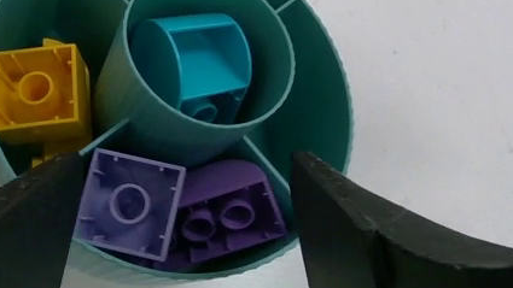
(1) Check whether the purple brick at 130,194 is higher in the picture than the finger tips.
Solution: no
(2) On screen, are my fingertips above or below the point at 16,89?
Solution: below
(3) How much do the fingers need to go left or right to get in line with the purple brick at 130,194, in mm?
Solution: left by 18mm
